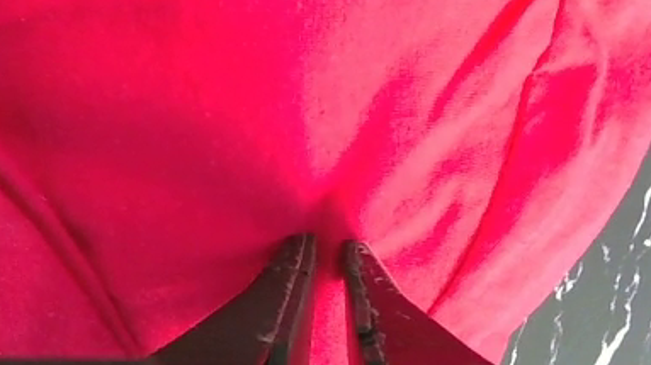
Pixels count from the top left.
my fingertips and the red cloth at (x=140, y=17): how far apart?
approx 6.8 cm

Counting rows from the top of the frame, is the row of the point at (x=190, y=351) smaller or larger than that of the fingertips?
larger

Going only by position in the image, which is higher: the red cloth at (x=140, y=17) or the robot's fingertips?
the red cloth at (x=140, y=17)

